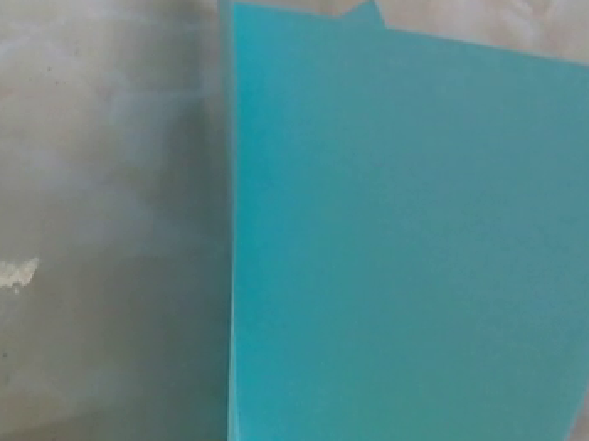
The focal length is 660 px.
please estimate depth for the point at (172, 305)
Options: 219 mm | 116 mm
116 mm
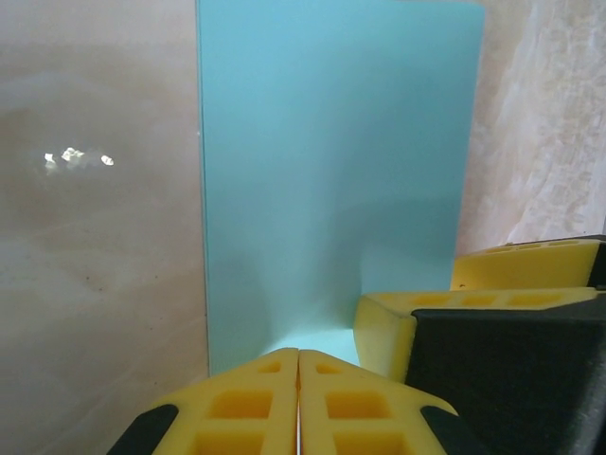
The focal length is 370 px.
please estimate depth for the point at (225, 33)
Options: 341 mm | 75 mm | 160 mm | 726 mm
75 mm
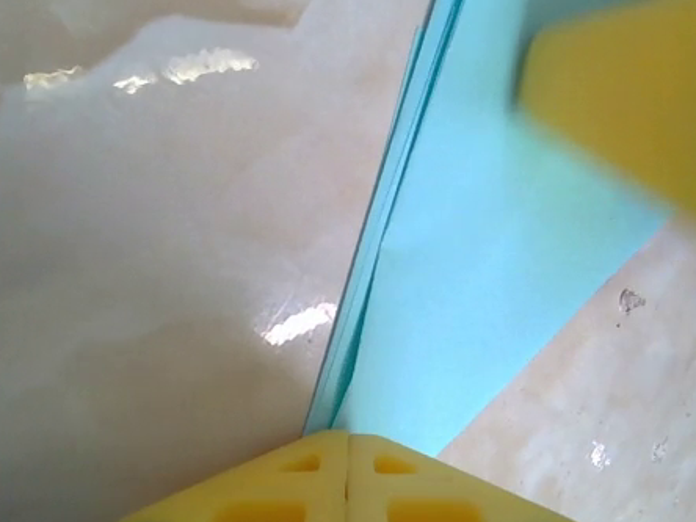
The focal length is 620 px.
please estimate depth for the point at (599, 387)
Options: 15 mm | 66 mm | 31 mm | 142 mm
142 mm
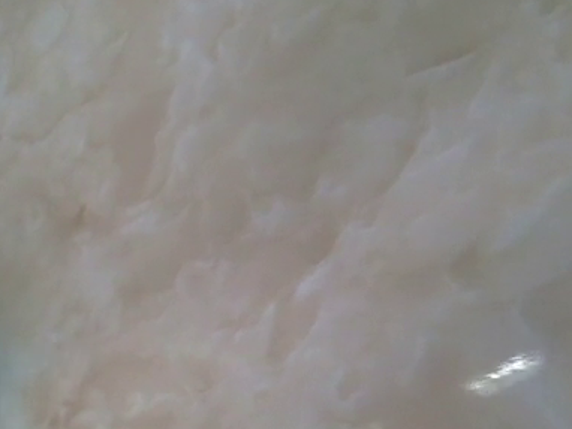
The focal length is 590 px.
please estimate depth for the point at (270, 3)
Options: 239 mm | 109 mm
239 mm
